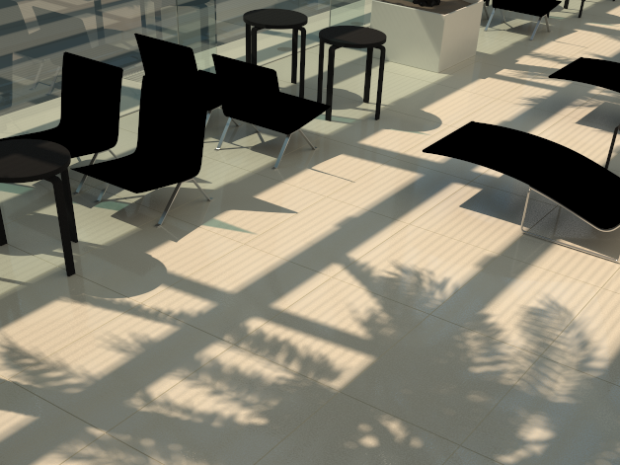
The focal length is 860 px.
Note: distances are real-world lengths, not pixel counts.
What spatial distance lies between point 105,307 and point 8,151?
1.29 m

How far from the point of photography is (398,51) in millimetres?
11138

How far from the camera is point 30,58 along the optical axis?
8060mm

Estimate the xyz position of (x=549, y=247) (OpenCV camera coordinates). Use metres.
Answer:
(1.90, 0.12, 6.95)

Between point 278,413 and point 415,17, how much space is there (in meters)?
7.04

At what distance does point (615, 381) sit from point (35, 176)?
13.0 feet

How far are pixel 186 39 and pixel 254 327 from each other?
15.3 feet

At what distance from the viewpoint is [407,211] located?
293 inches

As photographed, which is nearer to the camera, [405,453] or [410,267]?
[405,453]

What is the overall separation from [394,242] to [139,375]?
2.55 metres

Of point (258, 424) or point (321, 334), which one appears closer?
point (258, 424)

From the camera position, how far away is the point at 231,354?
5435 millimetres

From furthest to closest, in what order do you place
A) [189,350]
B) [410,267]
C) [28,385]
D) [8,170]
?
[410,267], [8,170], [189,350], [28,385]

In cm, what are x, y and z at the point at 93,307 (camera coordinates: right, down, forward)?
(-147, 51, 588)

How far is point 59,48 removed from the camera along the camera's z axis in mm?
8307

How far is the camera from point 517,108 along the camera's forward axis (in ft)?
32.5

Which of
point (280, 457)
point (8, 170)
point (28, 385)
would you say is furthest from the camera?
point (8, 170)

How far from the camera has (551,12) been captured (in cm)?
1386

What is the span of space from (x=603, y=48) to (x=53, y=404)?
380 inches

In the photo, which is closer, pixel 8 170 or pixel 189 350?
pixel 189 350

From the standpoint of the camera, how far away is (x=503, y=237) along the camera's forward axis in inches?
279

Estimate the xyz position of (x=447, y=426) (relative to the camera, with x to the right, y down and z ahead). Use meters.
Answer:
(0.80, 1.11, 4.87)

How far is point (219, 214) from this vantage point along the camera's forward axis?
23.7 ft
